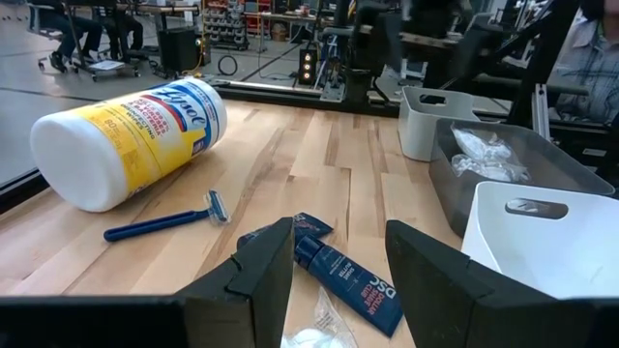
Operator: Work out how far the tube is from the camera's viewpoint. Give it in millimeters.
Robot: 263
Operator: Is the large yellow-and-white canister more than 70mm in width?
Robot: yep
Operator: Using depth, how far is the tube at (344,284) from the large yellow-and-white canister at (126,135)? Give it in millimeters.
Robot: 256
Operator: what is distance of the large yellow-and-white canister to the camera
Give it in millimeters.
Robot: 312
